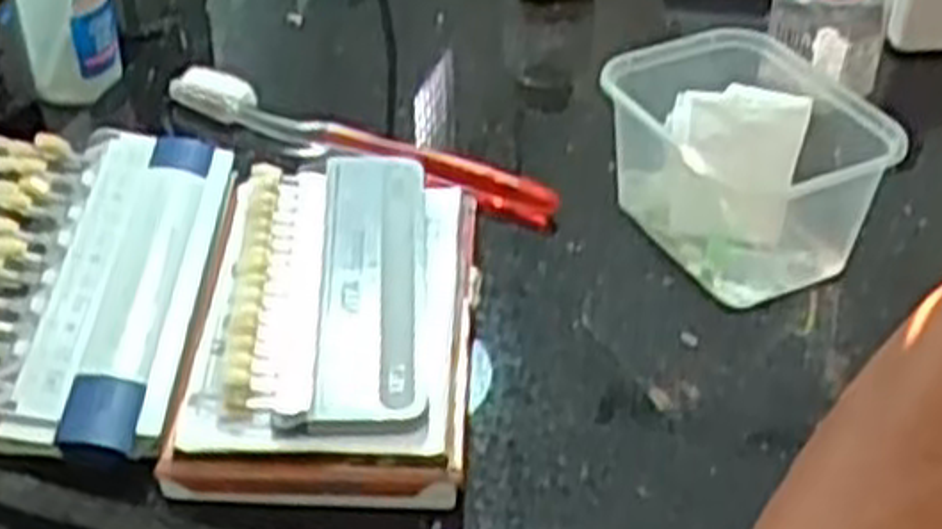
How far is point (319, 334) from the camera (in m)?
0.447
